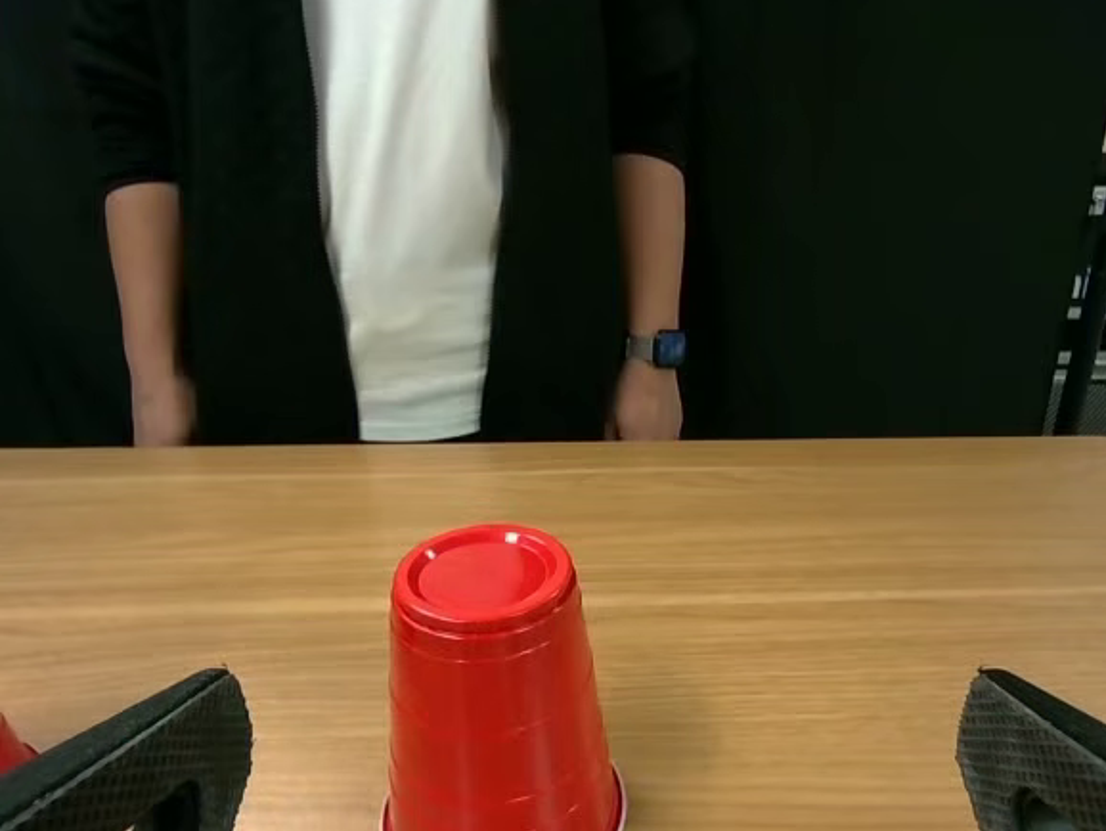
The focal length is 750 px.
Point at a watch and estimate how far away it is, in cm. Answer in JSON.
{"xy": [661, 349], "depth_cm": 68.4}
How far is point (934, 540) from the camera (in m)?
0.49
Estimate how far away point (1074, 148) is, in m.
0.85
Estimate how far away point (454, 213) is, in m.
0.60
